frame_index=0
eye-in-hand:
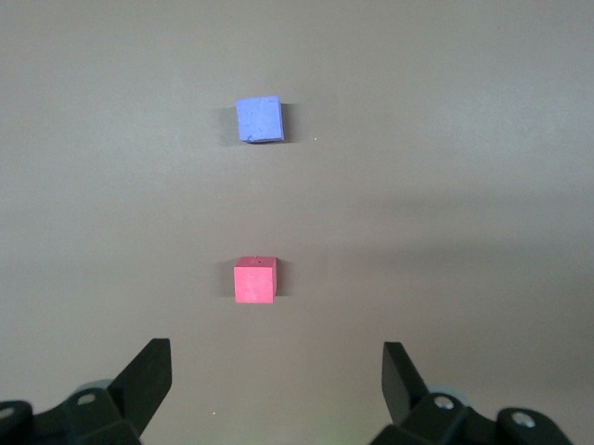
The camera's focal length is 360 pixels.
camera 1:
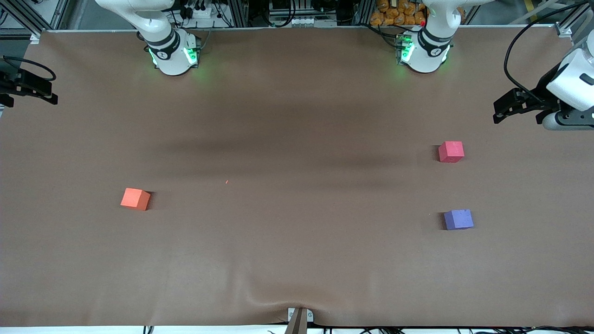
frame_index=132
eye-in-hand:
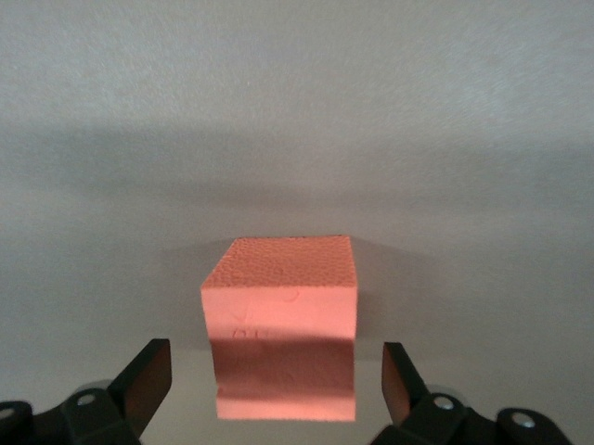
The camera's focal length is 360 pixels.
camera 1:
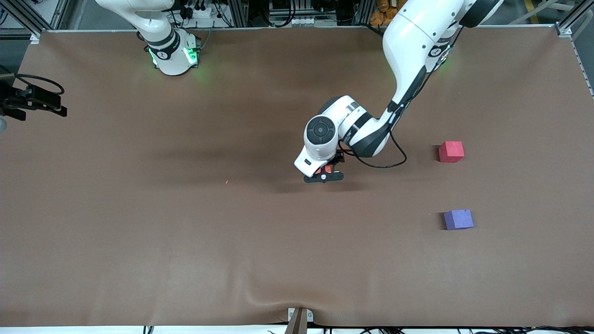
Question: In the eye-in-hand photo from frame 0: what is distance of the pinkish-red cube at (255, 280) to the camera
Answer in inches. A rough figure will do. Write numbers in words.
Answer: twenty-two inches

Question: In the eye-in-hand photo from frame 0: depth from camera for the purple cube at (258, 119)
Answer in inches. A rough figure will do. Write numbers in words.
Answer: twenty inches

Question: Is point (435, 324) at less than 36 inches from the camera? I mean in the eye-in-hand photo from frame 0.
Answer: yes

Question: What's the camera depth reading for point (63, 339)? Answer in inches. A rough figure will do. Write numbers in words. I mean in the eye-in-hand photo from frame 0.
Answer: twenty-five inches

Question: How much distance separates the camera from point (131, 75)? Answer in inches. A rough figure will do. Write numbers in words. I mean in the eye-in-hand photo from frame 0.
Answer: twenty-two inches

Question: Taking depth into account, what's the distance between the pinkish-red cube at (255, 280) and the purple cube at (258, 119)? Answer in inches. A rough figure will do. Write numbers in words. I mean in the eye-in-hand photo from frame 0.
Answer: ten inches

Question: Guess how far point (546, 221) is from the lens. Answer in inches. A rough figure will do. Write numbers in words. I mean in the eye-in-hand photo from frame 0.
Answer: twenty-three inches

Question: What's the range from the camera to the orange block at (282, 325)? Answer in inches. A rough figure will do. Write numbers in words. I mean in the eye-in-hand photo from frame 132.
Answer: five inches

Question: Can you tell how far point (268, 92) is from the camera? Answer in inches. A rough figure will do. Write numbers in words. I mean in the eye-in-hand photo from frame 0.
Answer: twenty-two inches

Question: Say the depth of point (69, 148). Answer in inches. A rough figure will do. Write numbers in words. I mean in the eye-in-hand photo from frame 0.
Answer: twenty-three inches

